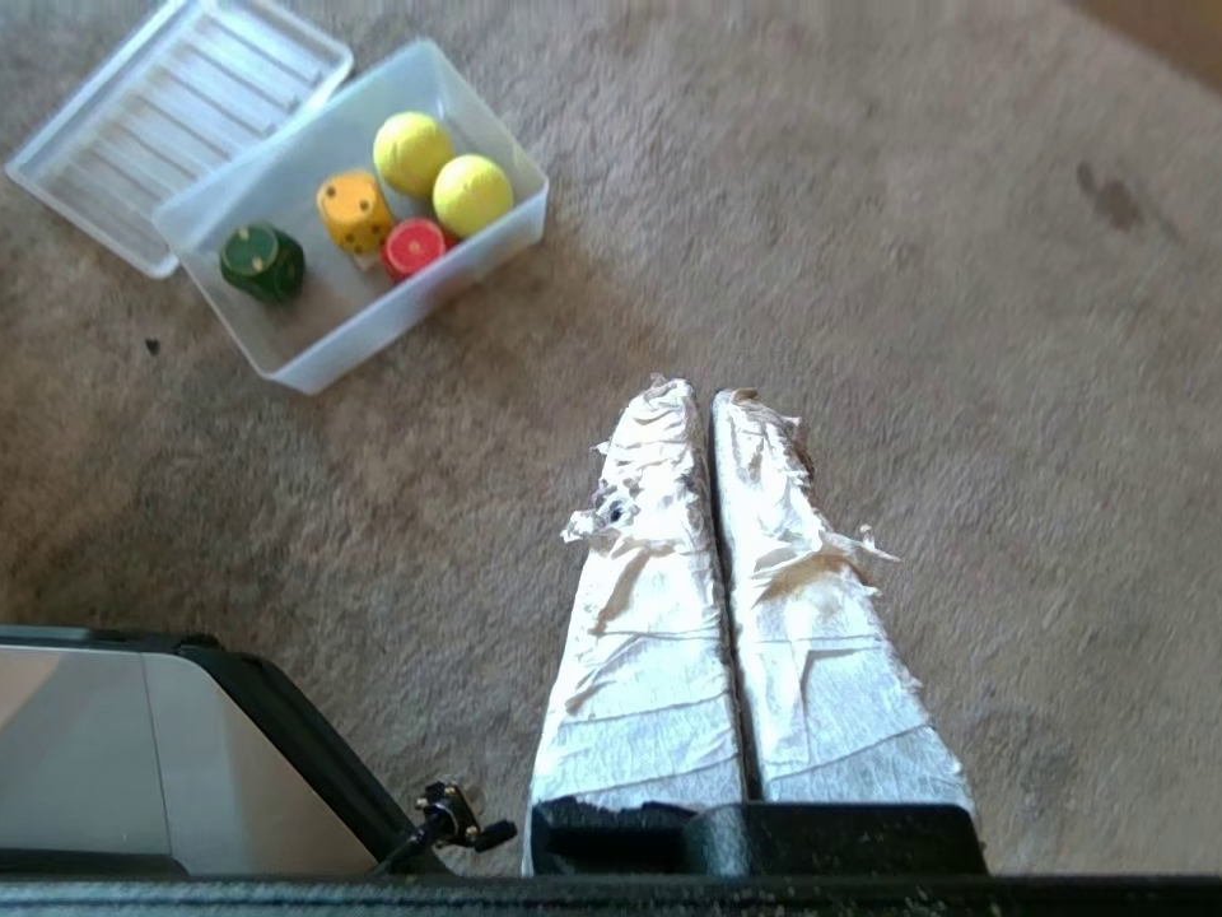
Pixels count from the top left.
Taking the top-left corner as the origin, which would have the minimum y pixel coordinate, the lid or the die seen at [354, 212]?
The lid
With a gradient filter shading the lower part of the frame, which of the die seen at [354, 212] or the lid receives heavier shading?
The die
